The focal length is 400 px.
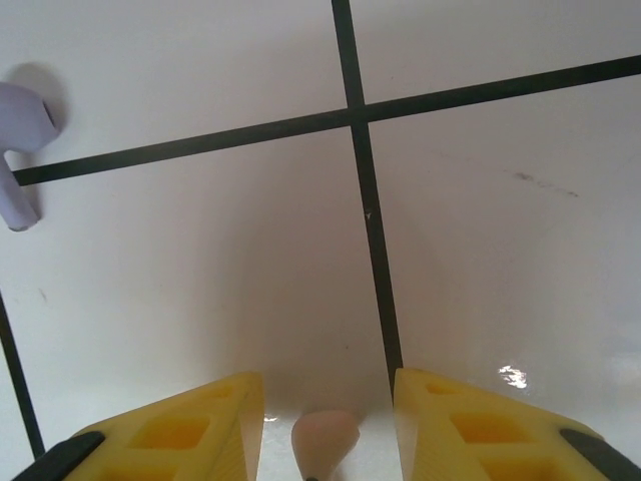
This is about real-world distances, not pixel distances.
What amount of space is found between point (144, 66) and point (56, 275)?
0.056 metres

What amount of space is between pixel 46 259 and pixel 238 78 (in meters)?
0.066

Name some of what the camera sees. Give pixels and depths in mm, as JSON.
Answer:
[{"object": "table", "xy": [481, 251], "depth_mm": 93}, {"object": "lilac bud", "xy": [20, 146], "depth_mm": 90}, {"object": "pink bud", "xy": [325, 439], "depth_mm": 95}]

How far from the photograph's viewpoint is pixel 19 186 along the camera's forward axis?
0.093m

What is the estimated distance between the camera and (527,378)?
96mm

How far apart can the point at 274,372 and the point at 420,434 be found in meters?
0.042

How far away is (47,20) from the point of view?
0.298 ft

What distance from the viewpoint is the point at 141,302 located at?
0.327 ft

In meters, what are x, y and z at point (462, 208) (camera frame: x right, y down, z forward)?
(0.033, -0.008, 0.091)

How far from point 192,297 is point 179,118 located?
0.141 feet

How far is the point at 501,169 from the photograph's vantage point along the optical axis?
0.294ft

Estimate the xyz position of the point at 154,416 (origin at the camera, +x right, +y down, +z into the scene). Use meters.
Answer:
(-0.029, 0.030, 0.069)

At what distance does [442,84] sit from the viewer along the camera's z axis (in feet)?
0.287

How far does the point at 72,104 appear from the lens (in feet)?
0.306

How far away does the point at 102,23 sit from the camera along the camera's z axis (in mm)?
90
